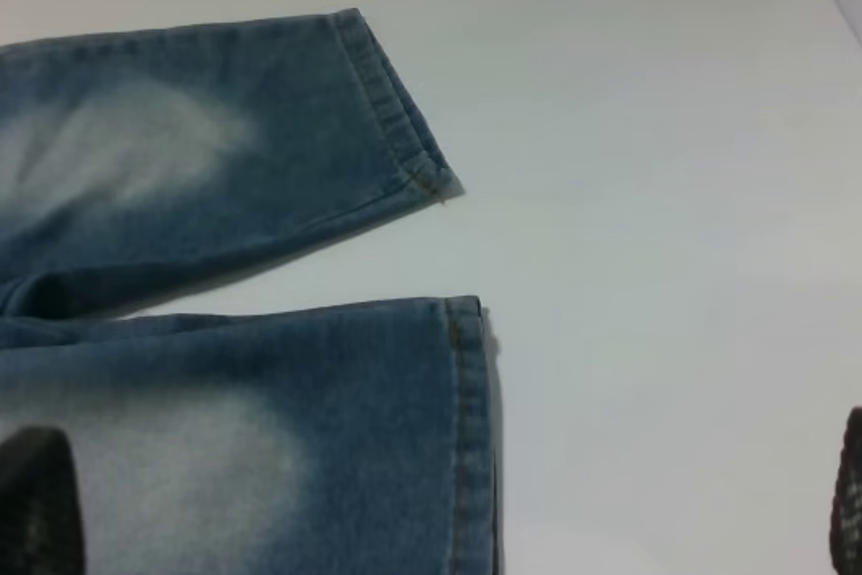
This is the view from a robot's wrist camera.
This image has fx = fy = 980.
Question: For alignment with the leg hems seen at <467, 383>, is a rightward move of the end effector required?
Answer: yep

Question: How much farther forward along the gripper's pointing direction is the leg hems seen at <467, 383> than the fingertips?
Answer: 296 mm or so.

